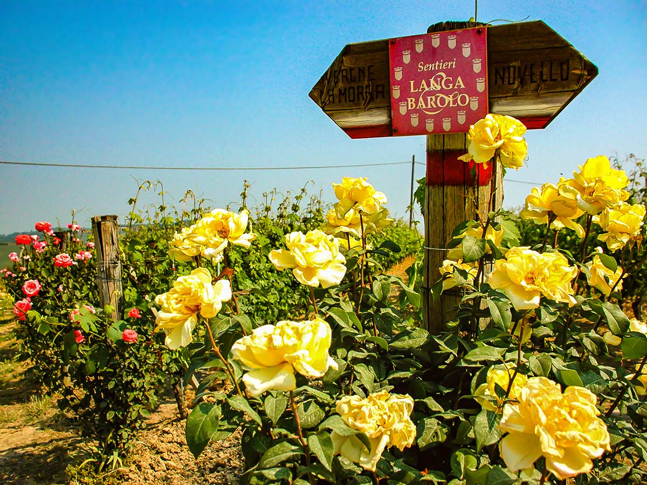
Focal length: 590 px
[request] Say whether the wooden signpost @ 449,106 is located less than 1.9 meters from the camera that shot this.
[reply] yes
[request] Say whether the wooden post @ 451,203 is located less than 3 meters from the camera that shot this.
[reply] yes
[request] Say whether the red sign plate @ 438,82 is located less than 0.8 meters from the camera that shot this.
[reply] no
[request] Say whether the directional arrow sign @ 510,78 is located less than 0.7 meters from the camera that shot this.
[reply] no
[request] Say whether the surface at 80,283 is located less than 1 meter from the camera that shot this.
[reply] no
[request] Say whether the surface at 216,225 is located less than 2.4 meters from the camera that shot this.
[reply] yes
